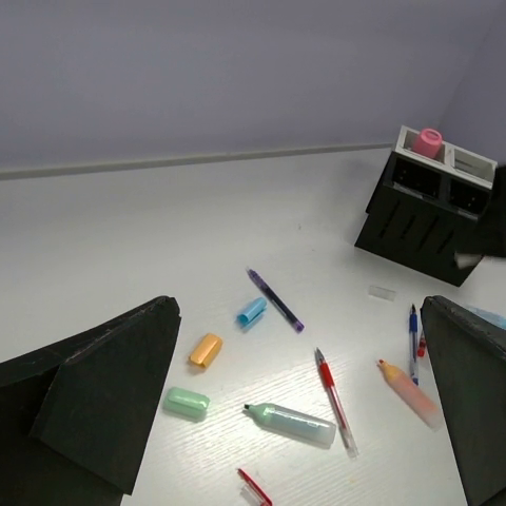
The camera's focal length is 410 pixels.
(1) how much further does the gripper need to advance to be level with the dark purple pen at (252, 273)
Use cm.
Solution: 26.3 centimeters
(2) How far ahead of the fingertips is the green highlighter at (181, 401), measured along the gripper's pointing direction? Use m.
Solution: 0.069 meters
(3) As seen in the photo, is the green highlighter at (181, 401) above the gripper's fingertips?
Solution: No
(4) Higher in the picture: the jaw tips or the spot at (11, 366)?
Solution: The jaw tips
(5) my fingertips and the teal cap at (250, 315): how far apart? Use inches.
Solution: 14.5 inches
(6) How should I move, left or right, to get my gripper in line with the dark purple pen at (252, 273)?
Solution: Left
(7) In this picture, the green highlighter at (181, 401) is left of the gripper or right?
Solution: Left
